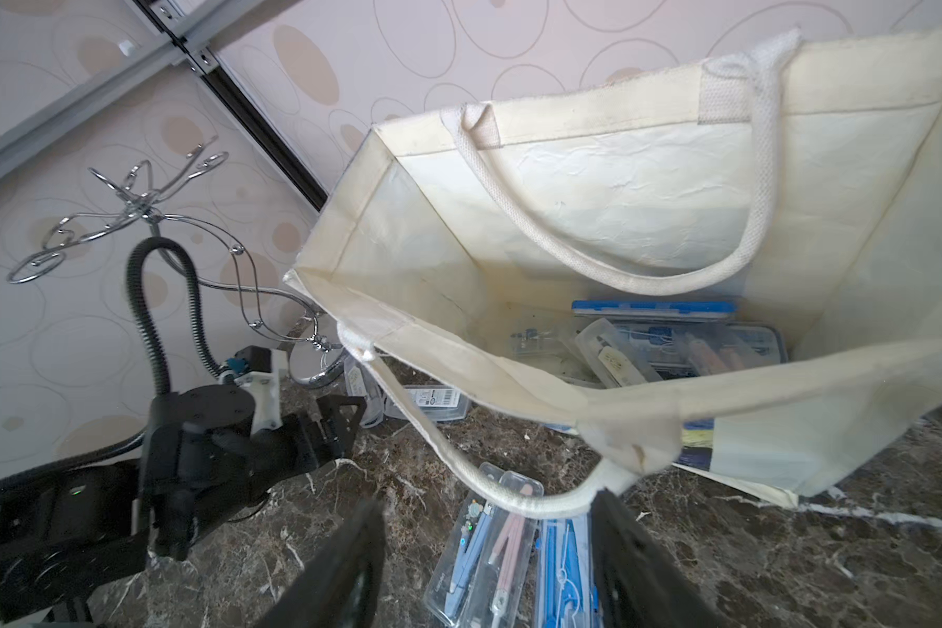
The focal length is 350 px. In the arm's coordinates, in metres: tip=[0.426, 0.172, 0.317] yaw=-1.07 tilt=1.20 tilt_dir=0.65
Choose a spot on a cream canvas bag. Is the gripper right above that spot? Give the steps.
Cream canvas bag: pixel (778, 177)
Where the gripper would land: (609, 598)
Offset right in the image ≈ 0.149 m
Offset up in the image ≈ 0.156 m
Image right, in the arm's axes = (cos(yaw), sin(yaw)) = (cos(-1.07), sin(-1.07)) = (0.480, -0.877)
Image up, in the arm's axes = (-sin(yaw), cos(yaw)) = (0.877, 0.480)
Move = offset right * image right + offset up * image up = 0.149 * (0.480, -0.877) + 0.156 * (0.877, 0.480) = (0.208, -0.056) m
New position = tip + move = (0.426, 0.172) + (0.208, -0.056) = (0.634, 0.116) m
Distance to move = sqrt(0.208^2 + (-0.056)^2) = 0.215 m
Lined up (within 0.02 m)? 0.215 >= 0.02, so no
